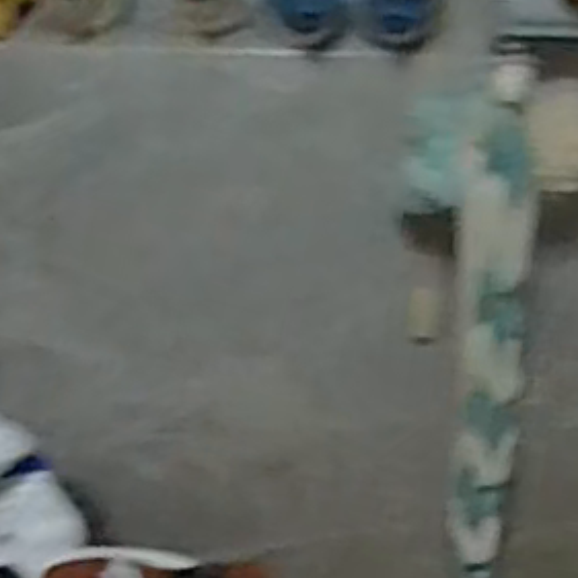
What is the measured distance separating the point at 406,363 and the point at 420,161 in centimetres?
40.8

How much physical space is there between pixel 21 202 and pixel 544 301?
673 mm

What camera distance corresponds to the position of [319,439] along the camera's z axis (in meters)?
1.721

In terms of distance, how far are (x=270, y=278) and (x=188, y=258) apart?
0.112 m

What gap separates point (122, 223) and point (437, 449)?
54.0 cm

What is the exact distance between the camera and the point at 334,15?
4.535 feet

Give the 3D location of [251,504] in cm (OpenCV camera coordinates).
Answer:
(-5.5, 32.5, 177.2)

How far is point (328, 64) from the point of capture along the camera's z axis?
1.416 metres

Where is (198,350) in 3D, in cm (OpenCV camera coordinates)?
(-12.4, 8.7, 166.5)

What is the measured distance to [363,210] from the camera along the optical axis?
1.523 m

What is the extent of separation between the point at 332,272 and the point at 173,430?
13.63 inches

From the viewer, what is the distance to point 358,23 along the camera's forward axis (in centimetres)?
138.2

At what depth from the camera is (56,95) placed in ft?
4.696

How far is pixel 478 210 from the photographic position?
4.350 ft

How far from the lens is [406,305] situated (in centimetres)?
158.9

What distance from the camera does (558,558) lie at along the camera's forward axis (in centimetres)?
171.8

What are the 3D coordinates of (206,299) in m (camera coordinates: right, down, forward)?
(-0.109, 0.015, 1.621)
